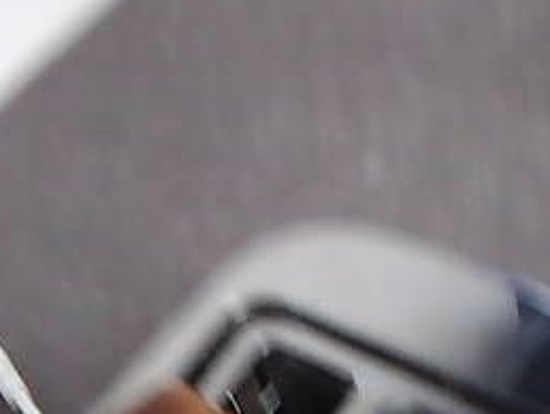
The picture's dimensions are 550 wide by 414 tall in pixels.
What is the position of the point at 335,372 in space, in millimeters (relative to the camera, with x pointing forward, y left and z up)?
(296, -19, -51)

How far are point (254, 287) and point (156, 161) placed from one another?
1.085 feet

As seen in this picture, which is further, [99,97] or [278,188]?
[99,97]

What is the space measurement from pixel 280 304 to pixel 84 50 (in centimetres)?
46.3

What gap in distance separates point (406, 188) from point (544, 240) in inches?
3.57

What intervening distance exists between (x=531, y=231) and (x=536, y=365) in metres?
0.269

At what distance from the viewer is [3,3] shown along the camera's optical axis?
698 mm

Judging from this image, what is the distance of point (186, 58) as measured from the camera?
2.306 feet

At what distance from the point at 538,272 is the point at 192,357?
0.893 feet

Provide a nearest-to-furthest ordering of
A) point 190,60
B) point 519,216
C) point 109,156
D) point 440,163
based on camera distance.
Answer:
point 519,216 → point 440,163 → point 109,156 → point 190,60

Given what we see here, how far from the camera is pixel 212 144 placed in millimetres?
641

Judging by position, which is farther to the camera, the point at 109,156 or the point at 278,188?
the point at 109,156

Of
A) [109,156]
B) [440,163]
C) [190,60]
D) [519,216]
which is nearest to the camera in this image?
[519,216]

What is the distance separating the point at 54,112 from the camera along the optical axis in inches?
27.31

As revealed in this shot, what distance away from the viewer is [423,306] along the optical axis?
0.995 ft

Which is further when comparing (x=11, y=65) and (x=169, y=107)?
(x=11, y=65)

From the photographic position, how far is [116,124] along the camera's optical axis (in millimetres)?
672

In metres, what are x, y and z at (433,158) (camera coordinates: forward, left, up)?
(0.592, -0.097, 0.029)

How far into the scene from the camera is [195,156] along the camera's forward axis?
63.7 cm

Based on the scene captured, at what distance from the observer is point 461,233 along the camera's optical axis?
55.1 centimetres

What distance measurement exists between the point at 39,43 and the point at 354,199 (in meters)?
0.289

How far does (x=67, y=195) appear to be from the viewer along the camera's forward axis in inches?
25.13

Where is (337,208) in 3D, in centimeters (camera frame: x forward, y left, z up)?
(58.3, -3.8, -0.1)
